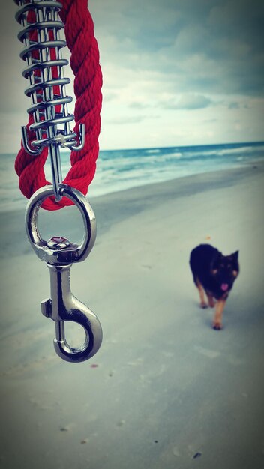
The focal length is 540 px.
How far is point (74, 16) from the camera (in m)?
0.301
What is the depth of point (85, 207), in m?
0.303
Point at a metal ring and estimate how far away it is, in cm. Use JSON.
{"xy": [43, 244], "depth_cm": 31.3}
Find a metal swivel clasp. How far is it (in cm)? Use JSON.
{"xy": [60, 274], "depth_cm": 31.3}
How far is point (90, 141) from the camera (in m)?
0.311
